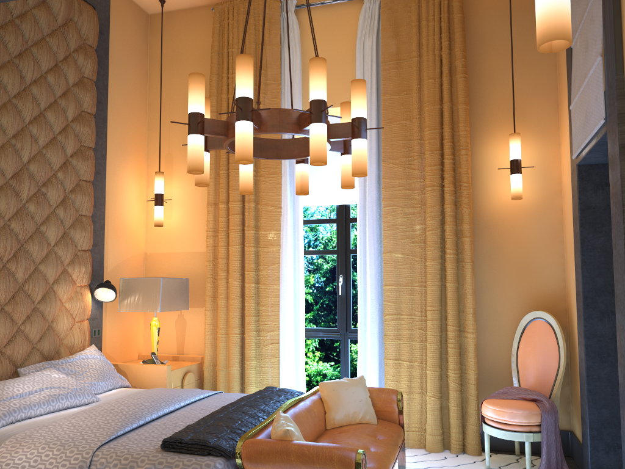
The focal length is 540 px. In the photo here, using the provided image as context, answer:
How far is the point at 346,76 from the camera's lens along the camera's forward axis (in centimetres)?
502

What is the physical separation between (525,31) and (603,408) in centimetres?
308

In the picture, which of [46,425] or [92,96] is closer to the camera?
[46,425]

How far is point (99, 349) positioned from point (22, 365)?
2.81 feet

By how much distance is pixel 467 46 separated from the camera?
15.5 ft

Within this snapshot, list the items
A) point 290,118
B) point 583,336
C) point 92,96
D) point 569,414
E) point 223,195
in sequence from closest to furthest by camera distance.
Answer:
point 290,118 < point 583,336 < point 569,414 < point 92,96 < point 223,195

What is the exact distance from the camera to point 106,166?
4.93 metres

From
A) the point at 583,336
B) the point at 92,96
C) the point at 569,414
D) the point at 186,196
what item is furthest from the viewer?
the point at 186,196

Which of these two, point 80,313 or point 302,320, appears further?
point 302,320

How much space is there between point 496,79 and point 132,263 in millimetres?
3753

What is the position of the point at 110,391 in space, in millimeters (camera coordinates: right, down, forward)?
(-1586, 1143, 4243)

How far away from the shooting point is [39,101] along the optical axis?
407 centimetres

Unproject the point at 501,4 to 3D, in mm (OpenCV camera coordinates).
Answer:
(1632, -2083, 4674)

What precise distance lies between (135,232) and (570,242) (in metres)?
3.91

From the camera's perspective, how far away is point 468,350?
4377mm

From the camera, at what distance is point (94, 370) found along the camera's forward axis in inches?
164

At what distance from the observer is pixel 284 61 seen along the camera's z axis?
16.7 feet

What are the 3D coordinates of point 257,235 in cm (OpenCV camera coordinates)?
(-50, -10, 500)

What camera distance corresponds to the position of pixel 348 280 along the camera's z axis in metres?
5.13

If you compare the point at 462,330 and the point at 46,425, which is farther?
the point at 462,330

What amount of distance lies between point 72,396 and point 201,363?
1.63 meters

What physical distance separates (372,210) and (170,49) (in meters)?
2.75

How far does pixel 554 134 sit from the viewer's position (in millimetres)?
4479
